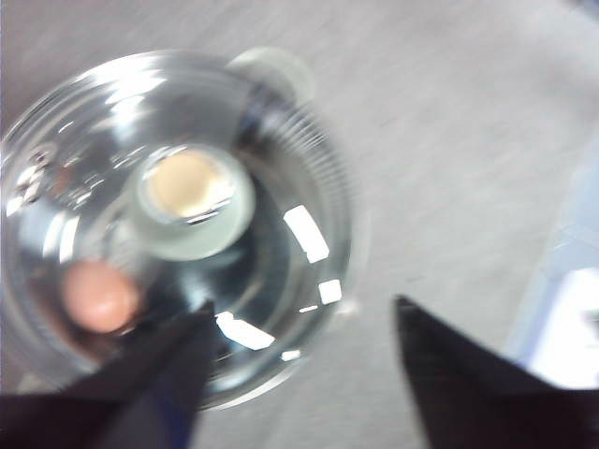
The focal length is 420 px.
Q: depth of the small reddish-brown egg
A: approximately 0.309 m
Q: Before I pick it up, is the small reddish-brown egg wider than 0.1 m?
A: nope
